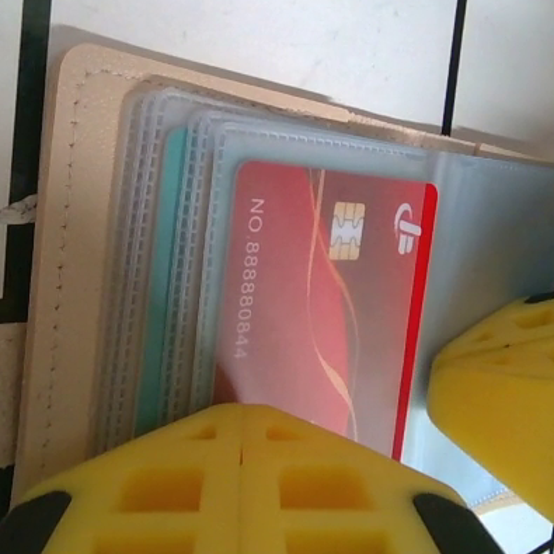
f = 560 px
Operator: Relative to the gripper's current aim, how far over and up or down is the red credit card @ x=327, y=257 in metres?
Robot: Right 0.016 meters, then up 0.023 meters
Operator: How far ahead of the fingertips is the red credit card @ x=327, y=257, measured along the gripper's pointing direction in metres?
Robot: 0.020 meters
